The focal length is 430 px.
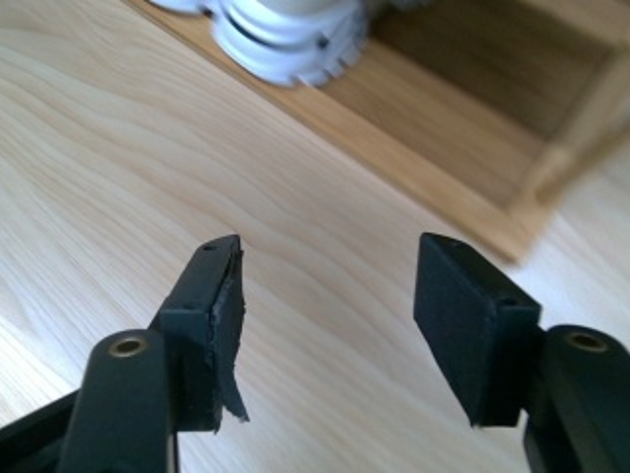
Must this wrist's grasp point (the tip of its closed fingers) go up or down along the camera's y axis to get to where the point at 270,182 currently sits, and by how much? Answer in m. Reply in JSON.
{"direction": "up", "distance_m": 0.037}

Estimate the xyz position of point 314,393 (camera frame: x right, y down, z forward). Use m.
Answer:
(-0.001, 0.076, 0.209)

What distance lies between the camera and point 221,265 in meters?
0.09

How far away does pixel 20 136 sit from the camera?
247 mm

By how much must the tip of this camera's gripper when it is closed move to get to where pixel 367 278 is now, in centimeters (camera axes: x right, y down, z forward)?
(2.4, 1.6, 11.6)

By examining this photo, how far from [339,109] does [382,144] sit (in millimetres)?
35

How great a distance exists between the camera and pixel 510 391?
77 millimetres

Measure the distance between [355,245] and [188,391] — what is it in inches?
6.60

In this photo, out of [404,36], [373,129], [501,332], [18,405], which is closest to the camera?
[501,332]

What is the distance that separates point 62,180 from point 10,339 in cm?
9.1

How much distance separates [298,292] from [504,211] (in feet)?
0.40

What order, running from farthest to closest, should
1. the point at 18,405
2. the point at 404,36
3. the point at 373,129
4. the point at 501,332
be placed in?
the point at 404,36
the point at 373,129
the point at 18,405
the point at 501,332

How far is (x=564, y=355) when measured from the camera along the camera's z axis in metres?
0.07

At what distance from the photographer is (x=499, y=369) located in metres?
0.07

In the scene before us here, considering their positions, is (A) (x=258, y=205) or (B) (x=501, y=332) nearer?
(B) (x=501, y=332)

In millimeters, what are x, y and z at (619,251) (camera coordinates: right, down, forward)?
(165, 8, 240)

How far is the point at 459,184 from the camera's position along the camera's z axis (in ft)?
0.81

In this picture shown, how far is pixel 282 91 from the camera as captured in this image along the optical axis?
10.40 inches

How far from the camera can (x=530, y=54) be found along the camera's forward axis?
28.1cm

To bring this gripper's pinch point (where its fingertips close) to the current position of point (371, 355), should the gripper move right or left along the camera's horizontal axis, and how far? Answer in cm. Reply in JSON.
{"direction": "right", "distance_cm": 2.4}

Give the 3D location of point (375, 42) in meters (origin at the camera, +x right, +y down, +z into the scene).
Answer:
(0.039, -0.126, 0.280)

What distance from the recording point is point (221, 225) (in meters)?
0.23

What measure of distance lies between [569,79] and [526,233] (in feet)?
0.39

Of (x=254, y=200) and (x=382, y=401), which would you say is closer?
(x=382, y=401)

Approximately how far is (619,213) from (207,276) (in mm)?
253

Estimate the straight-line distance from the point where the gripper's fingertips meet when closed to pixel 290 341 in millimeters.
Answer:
114

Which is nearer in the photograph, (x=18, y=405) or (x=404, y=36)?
(x=18, y=405)
